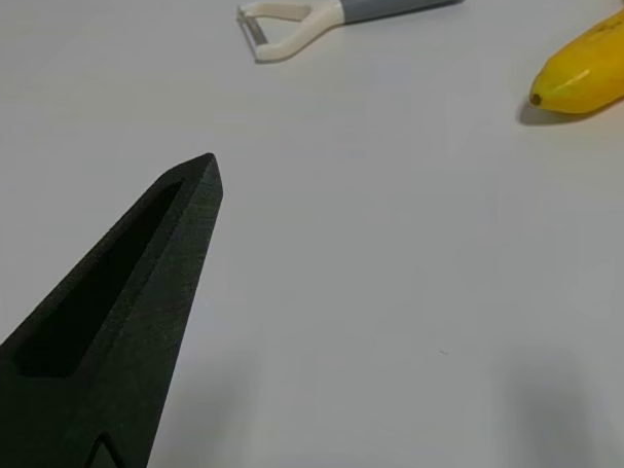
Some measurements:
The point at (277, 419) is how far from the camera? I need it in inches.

8.5 in.

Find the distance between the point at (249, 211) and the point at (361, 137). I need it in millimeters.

Estimated: 67 mm.

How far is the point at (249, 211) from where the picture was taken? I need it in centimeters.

I'd estimate 28.8 cm.

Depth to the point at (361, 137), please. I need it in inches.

I'd say 12.5 in.

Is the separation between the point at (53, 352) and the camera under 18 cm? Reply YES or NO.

YES

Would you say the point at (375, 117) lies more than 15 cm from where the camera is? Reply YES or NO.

YES

